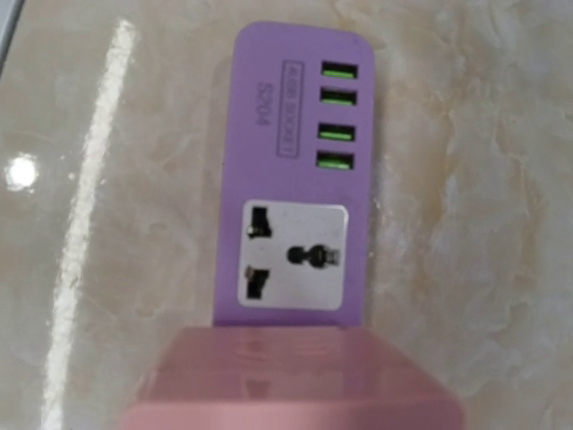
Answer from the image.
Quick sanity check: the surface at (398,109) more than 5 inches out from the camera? Yes.
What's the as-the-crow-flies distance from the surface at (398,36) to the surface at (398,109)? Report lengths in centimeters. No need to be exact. 3 centimeters.
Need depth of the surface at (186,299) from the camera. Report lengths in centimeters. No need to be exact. 17 centimeters.
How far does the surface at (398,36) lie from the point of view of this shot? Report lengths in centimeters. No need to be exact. 18 centimeters.
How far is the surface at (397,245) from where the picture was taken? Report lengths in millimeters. 180 millimeters.
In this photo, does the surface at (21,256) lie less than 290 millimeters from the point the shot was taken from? Yes.
